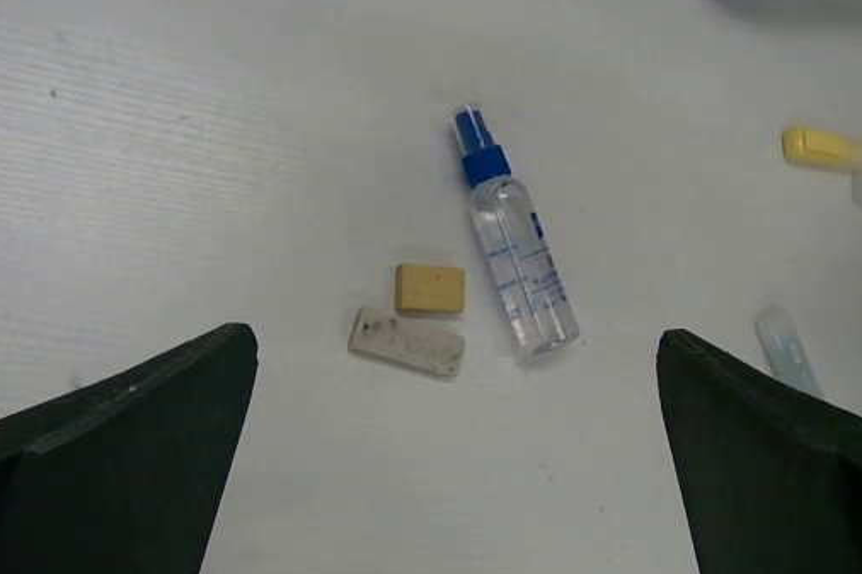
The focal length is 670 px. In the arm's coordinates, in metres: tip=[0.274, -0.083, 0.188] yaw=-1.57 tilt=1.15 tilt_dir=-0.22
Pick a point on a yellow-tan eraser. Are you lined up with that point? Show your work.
Yellow-tan eraser: at (428, 288)
Where the gripper would land if lowered straight down: (300, 376)
Error right in the picture ~ 0.056 m
Error up in the picture ~ 0.043 m
Picture right, in the arm's axes = (cos(yaw), sin(yaw)) = (cos(-1.57), sin(-1.57)) = (0.001, -1.000)
Picture up, in the arm's axes = (-sin(yaw), cos(yaw)) = (1.000, 0.001)
Move = error right * picture right + error up * picture up = 0.056 * (0.001, -1.000) + 0.043 * (1.000, 0.001) = (0.043, -0.056) m
New position = tip + move = (0.274, -0.083) + (0.043, -0.056) = (0.317, -0.139) m
Distance to move = sqrt(0.043**2 + (-0.056)**2) = 0.071 m
Lined up (within 0.02 m)? 0.071 >= 0.02, so no
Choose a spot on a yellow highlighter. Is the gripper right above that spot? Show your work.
Yellow highlighter: at (808, 147)
Where the gripper would land if lowered straight down: (300, 376)
Error right in the picture ~ 0.321 m
Error up in the picture ~ 0.158 m
Picture right, in the arm's axes = (cos(yaw), sin(yaw)) = (cos(-1.57), sin(-1.57)) = (0.001, -1.000)
Picture up, in the arm's axes = (-sin(yaw), cos(yaw)) = (1.000, 0.001)
Move = error right * picture right + error up * picture up = 0.321 * (0.001, -1.000) + 0.158 * (1.000, 0.001) = (0.158, -0.321) m
New position = tip + move = (0.274, -0.083) + (0.158, -0.321) = (0.432, -0.404) m
Distance to move = sqrt(0.158**2 + (-0.321)**2) = 0.358 m
Lined up (within 0.02 m)? 0.358 >= 0.02, so no
